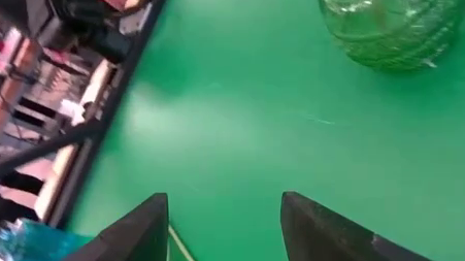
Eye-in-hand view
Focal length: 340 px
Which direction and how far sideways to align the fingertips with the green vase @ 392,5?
9.3 centimeters right
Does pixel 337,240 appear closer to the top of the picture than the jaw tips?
no
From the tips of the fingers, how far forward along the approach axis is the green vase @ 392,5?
9.7 centimeters
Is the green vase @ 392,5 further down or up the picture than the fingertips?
up
